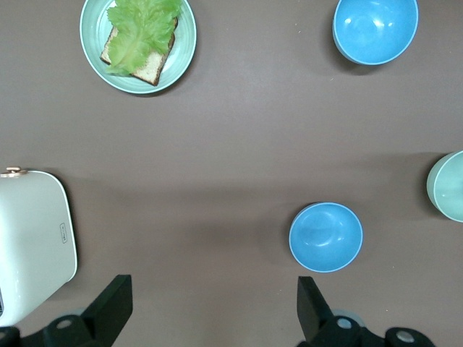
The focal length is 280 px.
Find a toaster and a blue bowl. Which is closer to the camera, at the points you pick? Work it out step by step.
Toaster: pixel (37, 242), depth ≈ 44.9 cm
Blue bowl: pixel (327, 231), depth ≈ 55.1 cm
Comparison: 44.9 < 55.1
Closer: toaster
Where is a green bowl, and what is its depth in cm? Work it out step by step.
Position in the image: (444, 184)
Edges: (444, 156), (444, 215)
Size in pixels = 215 − 156 = 59 px
Real size ≈ 10.7 cm
Distance = focal length × real size ÷ size in pixels = 280 × 10.7 ÷ 59 = 50.8 cm
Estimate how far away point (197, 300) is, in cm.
58.7
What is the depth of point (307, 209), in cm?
52.0
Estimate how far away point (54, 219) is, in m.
0.497
